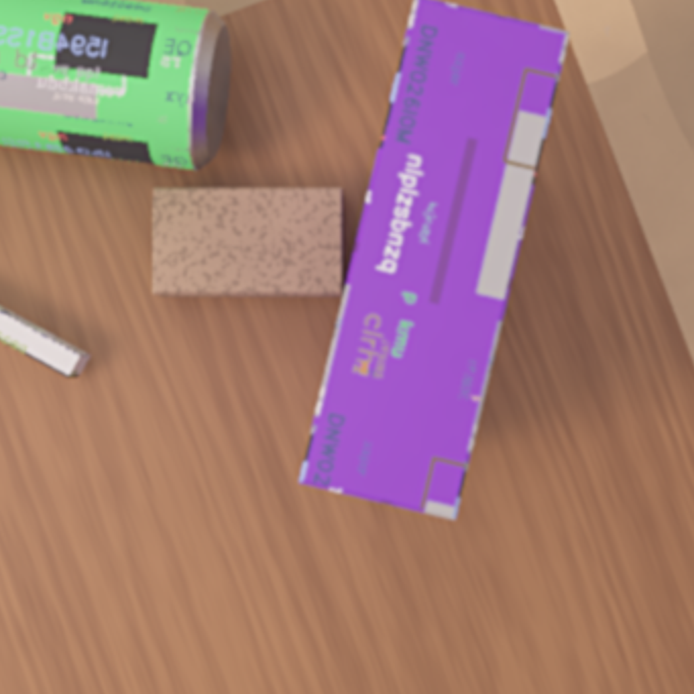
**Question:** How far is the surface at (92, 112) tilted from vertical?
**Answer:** About 52 degrees

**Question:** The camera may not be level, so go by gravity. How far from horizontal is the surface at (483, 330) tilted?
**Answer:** About 1 degree

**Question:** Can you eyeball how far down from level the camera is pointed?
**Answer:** About 89 degrees

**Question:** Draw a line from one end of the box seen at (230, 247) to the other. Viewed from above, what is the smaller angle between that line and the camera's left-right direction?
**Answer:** About 0 degrees

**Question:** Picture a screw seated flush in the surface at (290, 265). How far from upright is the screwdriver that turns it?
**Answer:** About 0 degrees

